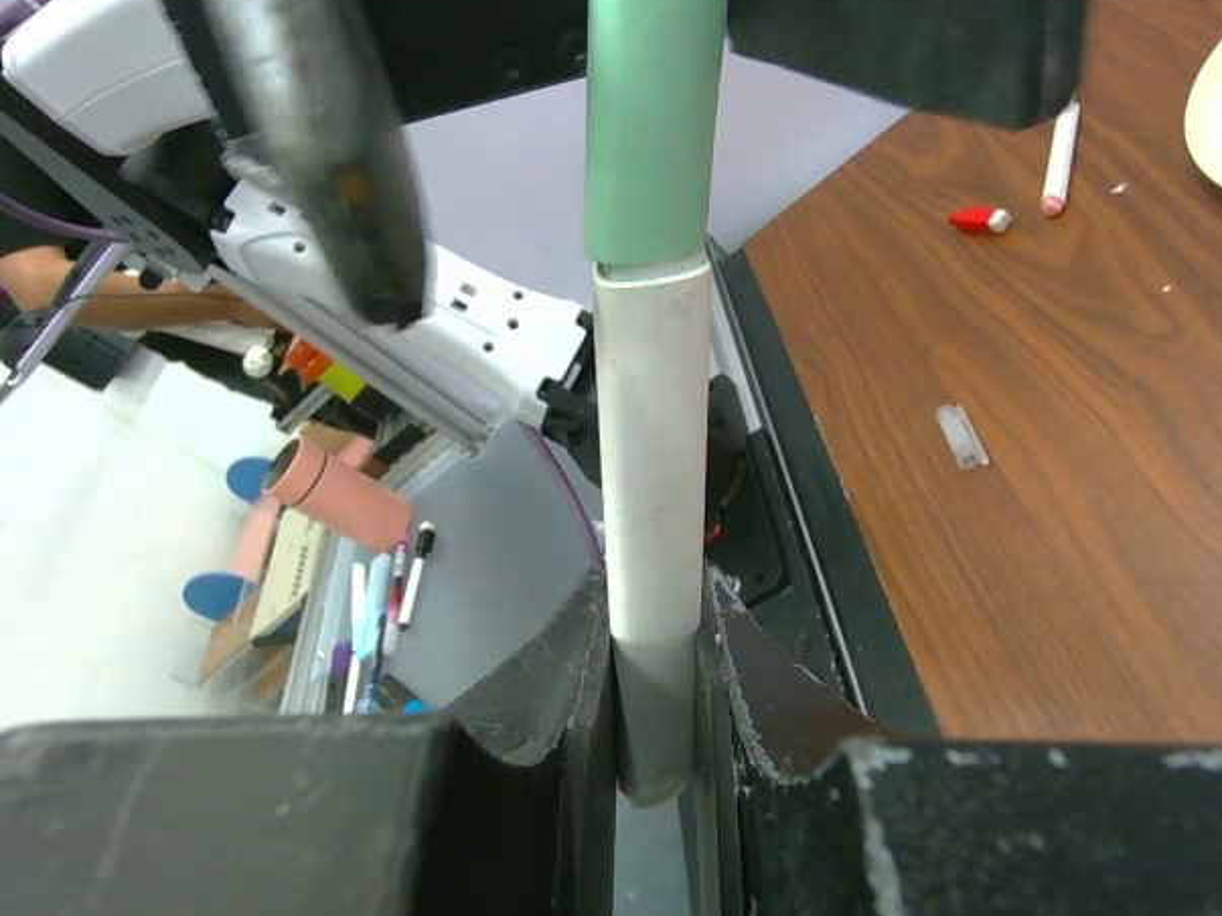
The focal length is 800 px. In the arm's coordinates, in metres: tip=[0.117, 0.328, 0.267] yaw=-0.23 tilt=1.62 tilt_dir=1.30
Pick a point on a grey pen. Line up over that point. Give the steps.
Grey pen: pixel (653, 493)
Going straight down, the gripper lands at: (1096, 898)
Offset right in the image ≈ 0.034 m, after correcting for the viewing angle (in raw pixels, the point is left of the landing spot)
Offset up in the image ≈ -0.028 m, after correcting for the viewing angle (in raw pixels, the point is above the landing spot)
Image right, in the arm's axes = (cos(yaw), sin(yaw)) = (cos(-0.23), sin(-0.23)) = (0.974, -0.228)
Image up, in the arm's axes = (-sin(yaw), cos(yaw)) = (0.228, 0.974)
Move = offset right × image right + offset up × image up = 0.034 × (0.974, -0.228) + (-0.028) × (0.228, 0.974) = (0.027, -0.035) m
Goal = tip + move = (0.117, 0.328) + (0.027, -0.035) = (0.144, 0.293) m
Distance to move = √(0.027² + (-0.035)²) = 0.044 m
Lined up already (within 0.02 m)? 0.044 ≥ 0.02, so no
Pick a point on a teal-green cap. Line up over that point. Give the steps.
Teal-green cap: pixel (653, 128)
Going straight down, the gripper lands at: (1096, 898)
Offset right in the image ≈ 0.059 m, after correcting for the viewing angle (in raw pixels, the point is left of the landing spot)
Offset up in the image ≈ -0.018 m, after correcting for the viewing angle (in raw pixels, the point is above the landing spot)
Image right, in the arm's axes = (cos(yaw), sin(yaw)) = (cos(-0.23), sin(-0.23)) = (0.974, -0.228)
Image up, in the arm's axes = (-sin(yaw), cos(yaw)) = (0.228, 0.974)
Move = offset right × image right + offset up × image up = 0.059 × (0.974, -0.228) + (-0.018) × (0.228, 0.974) = (0.053, -0.031) m
Goal = tip + move = (0.117, 0.328) + (0.053, -0.031) = (0.170, 0.297) m
Distance to move = √(0.053² + (-0.031)²) = 0.061 m
Lined up already (within 0.02 m)? 0.061 ≥ 0.02, so no
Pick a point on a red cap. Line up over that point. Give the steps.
Red cap: pixel (979, 219)
Going straight down, the gripper lands at: (1096, 898)
Offset right in the image ≈ 0.074 m, after correcting for the viewing angle (in raw pixels, the point is left of the landing spot)
Offset up in the image ≈ 0.373 m
Image right, in the arm's axes = (cos(yaw), sin(yaw)) = (cos(-0.23), sin(-0.23)) = (0.974, -0.228)
Image up, in the arm's axes = (-sin(yaw), cos(yaw)) = (0.228, 0.974)
Move = offset right × image right + offset up × image up = 0.074 × (0.974, -0.228) + 0.373 × (0.228, 0.974) = (0.157, 0.346) m
Goal = tip + move = (0.117, 0.328) + (0.157, 0.346) = (0.274, 0.674) m
Distance to move = √(0.157² + 0.346²) = 0.380 m
Lined up already (within 0.02 m)? 0.380 ≥ 0.02, so no
